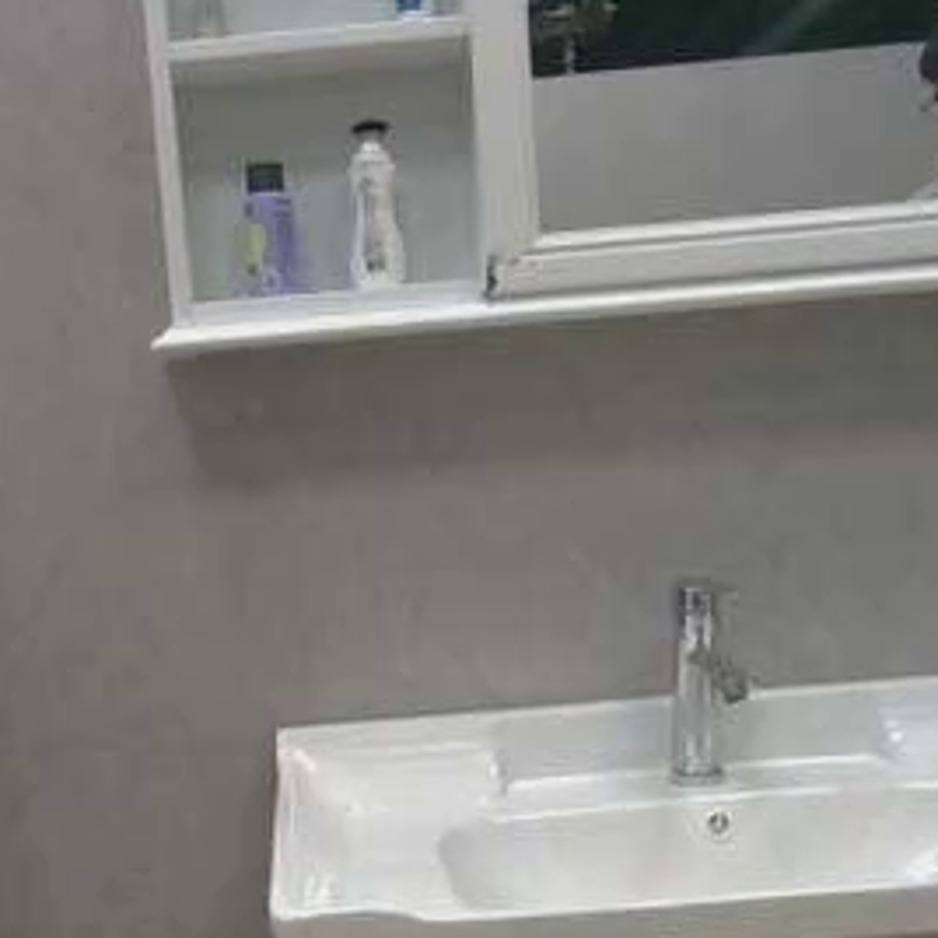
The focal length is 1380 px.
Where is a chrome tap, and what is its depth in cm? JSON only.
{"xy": [708, 680], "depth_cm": 126.9}
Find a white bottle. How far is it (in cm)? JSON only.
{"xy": [376, 243], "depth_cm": 122.1}
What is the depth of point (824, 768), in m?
1.308
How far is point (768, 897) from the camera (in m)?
0.886
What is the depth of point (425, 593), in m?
1.345
